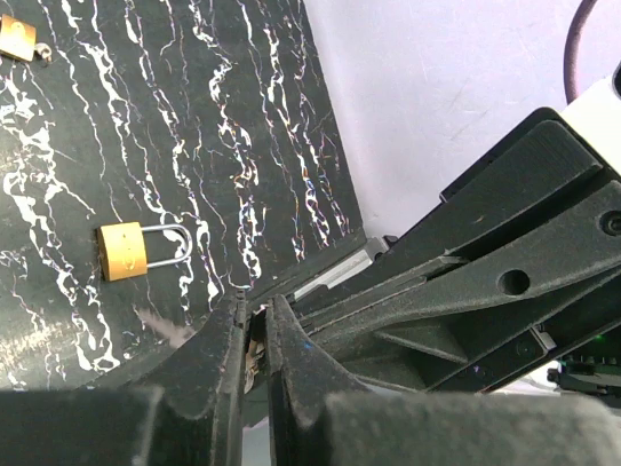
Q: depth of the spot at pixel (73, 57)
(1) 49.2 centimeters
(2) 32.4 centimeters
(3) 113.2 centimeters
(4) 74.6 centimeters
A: (1) 49.2 centimeters
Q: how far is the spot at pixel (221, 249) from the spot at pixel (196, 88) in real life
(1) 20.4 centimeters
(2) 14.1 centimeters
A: (1) 20.4 centimeters
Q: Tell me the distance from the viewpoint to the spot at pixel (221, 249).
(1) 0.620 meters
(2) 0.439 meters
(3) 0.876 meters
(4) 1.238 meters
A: (1) 0.620 meters
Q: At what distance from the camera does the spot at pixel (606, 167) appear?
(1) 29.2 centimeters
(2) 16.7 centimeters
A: (2) 16.7 centimeters
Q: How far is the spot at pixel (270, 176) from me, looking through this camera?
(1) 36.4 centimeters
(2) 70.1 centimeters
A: (2) 70.1 centimeters
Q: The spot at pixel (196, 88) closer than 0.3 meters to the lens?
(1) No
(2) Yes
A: (1) No
